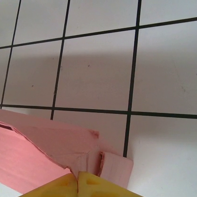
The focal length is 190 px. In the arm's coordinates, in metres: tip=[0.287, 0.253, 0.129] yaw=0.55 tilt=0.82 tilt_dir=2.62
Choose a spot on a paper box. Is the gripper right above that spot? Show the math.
Paper box: pixel (7, 156)
Spot straight below the gripper: (125, 172)
Error right in the image ≈ -0.075 m
Error up in the image ≈ 0.015 m
Image right, in the arm's axes = (cos(yaw), sin(yaw)) = (cos(0.55), sin(0.55)) = (0.853, 0.523)
Image up, in the arm's axes = (-sin(yaw), cos(yaw)) = (-0.523, 0.853)
Move = error right * image right + error up * image up = -0.075 * (0.853, 0.523) + 0.015 * (-0.523, 0.853) = (-0.072, -0.026) m
New position = tip + move = (0.287, 0.253) + (-0.072, -0.026) = (0.215, 0.227) m
Length of the move = sqrt((-0.072)^2 + (-0.026)^2) = 0.077 m
Lined up (within 0.02 m)? 0.077 >= 0.02, so no
